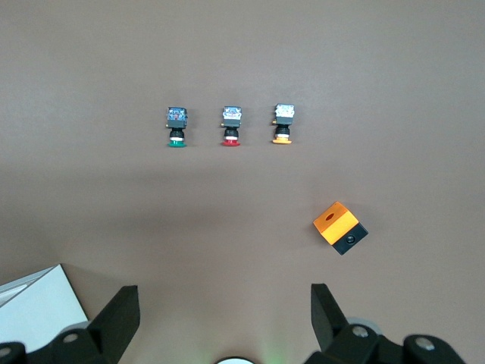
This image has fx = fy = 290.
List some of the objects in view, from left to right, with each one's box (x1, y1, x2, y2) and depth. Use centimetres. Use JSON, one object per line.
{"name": "white box", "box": [0, 265, 87, 353], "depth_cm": 56.5}
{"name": "orange and black block", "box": [272, 104, 295, 144], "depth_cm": 58.0}
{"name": "orange and black block", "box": [314, 202, 368, 255], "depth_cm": 57.6}

